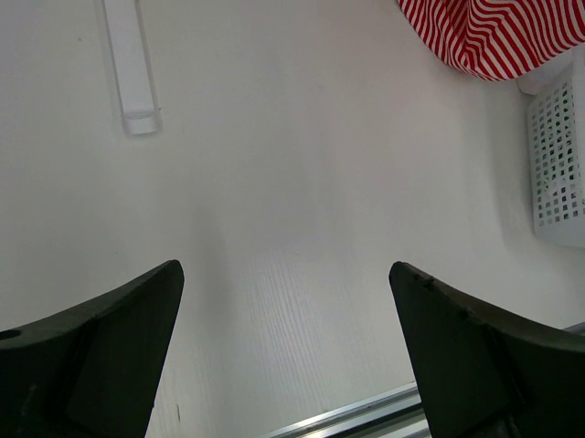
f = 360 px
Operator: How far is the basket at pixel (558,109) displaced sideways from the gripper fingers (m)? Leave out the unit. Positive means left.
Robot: -0.313
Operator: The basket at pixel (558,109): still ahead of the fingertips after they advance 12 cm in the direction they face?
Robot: Yes
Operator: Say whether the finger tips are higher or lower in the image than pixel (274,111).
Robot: Lower
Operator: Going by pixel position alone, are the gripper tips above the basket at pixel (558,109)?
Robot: No
